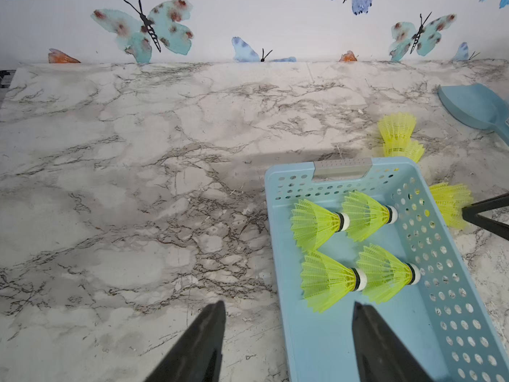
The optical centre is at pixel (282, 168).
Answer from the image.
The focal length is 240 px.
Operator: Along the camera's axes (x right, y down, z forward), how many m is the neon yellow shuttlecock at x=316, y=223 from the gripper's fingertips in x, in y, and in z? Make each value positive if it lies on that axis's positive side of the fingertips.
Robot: (0.037, 0.006, 0.212)
